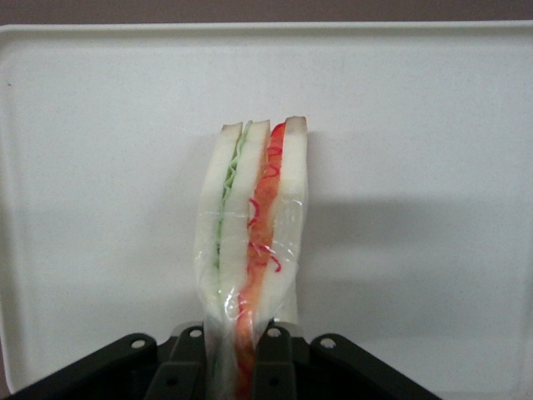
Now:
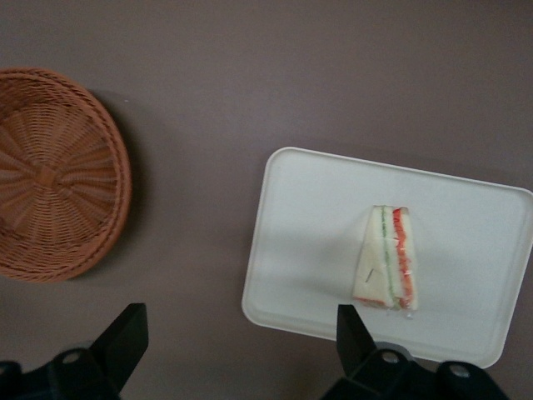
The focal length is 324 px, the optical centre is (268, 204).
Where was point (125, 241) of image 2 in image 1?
out of view
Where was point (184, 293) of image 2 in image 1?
out of view
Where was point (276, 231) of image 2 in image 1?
[44, 221]
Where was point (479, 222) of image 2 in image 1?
[460, 124]
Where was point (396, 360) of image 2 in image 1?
on the gripper
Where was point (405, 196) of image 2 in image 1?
[292, 94]
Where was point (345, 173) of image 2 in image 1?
[151, 68]
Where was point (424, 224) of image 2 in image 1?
[344, 149]
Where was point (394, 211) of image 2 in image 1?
[273, 131]
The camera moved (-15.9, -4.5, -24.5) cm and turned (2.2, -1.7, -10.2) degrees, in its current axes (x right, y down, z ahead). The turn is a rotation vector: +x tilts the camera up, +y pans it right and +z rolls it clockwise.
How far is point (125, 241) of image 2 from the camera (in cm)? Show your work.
Same point in image 1: out of view, so can't triangulate
Depth by eye ≈ 49.0 cm
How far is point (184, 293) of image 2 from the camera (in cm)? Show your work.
Same point in image 1: out of view, so can't triangulate
Depth by eye ≈ 49.2 cm
